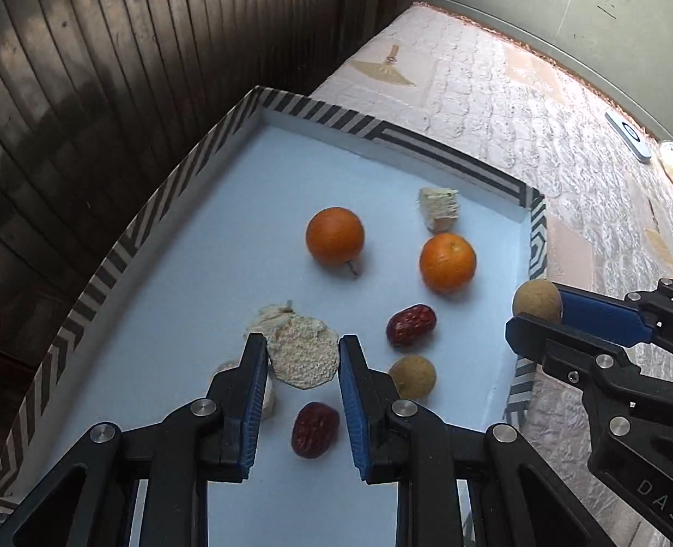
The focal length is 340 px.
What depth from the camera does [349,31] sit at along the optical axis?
1.822 feet

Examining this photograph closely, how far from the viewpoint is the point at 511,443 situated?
0.067 metres

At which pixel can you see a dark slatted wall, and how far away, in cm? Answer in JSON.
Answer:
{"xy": [114, 46], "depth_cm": 16.5}

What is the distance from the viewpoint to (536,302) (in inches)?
4.75

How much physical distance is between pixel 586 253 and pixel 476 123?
159 millimetres

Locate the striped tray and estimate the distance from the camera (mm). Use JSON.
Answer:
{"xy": [463, 166], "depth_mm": 214}

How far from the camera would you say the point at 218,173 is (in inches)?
8.46

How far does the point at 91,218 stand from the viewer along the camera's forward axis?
0.737ft

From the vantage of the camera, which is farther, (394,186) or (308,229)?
(394,186)

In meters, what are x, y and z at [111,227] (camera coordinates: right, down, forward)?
(-0.203, -0.042, 0.255)

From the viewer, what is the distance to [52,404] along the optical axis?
123 mm

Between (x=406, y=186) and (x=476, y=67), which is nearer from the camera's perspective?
(x=406, y=186)

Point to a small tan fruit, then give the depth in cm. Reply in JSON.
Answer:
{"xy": [411, 376], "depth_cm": 15.3}

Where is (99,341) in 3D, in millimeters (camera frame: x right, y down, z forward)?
(-133, 40, 154)

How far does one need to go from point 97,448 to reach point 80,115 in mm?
232

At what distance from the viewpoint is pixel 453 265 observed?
176 millimetres

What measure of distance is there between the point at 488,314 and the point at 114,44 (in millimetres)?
322

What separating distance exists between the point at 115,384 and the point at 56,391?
36 mm

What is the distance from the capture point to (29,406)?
0.348 feet

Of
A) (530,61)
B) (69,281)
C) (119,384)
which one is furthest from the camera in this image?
(530,61)
